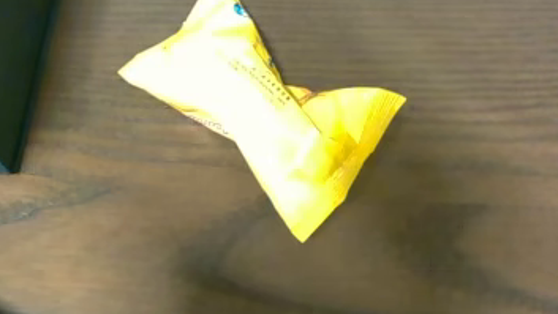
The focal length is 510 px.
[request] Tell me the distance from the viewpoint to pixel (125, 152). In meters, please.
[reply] 0.222
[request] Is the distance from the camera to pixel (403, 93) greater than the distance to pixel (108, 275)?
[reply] Yes
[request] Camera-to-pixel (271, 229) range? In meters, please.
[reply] 0.213
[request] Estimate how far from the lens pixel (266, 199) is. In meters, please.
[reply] 0.219
